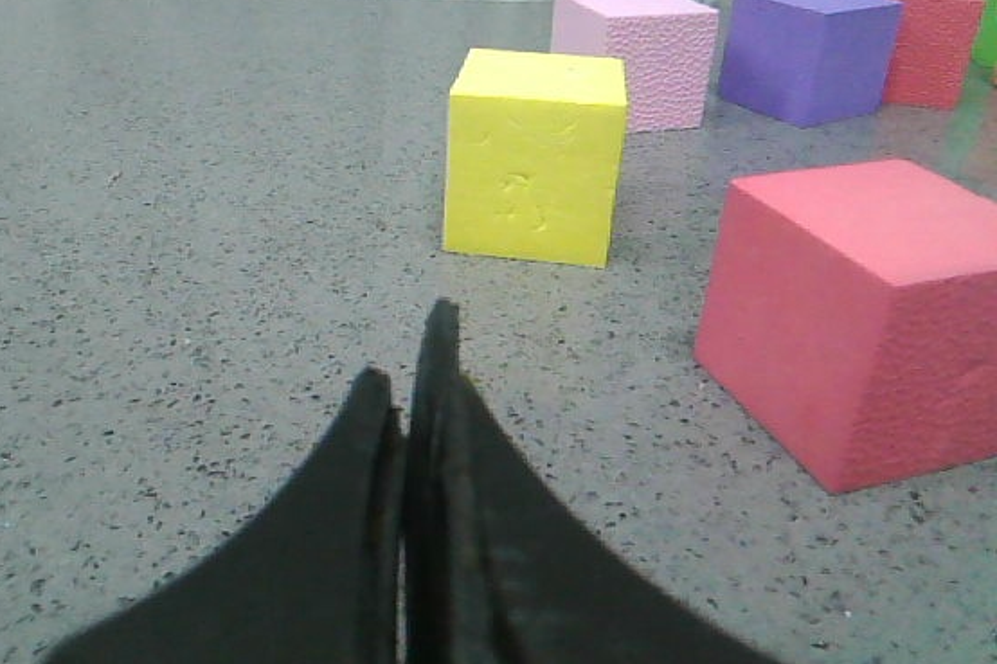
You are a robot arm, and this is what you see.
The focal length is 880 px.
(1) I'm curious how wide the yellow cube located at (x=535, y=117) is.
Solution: The yellow cube located at (x=535, y=117): about 58 mm.
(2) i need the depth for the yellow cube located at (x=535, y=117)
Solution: The yellow cube located at (x=535, y=117) sits about 298 mm away.
